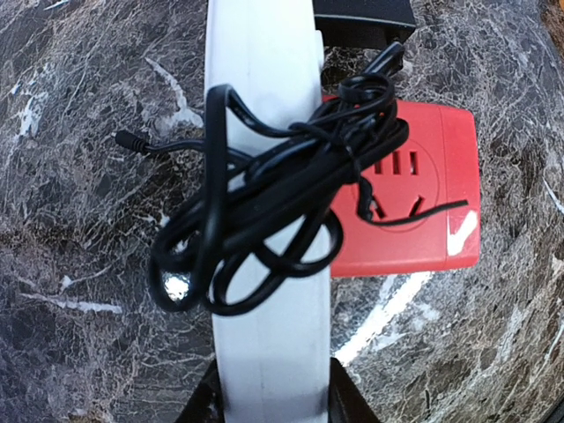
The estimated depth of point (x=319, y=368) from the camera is 74 mm.
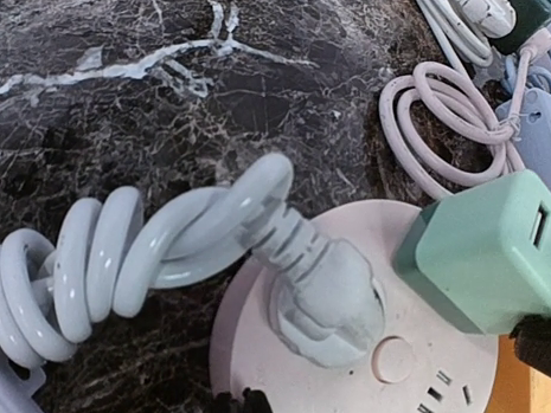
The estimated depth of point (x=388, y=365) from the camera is 110 mm.
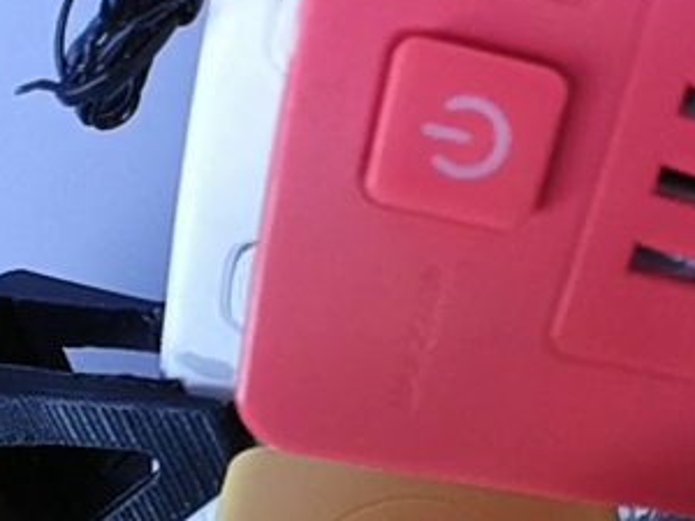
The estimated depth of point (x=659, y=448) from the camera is 65 mm.
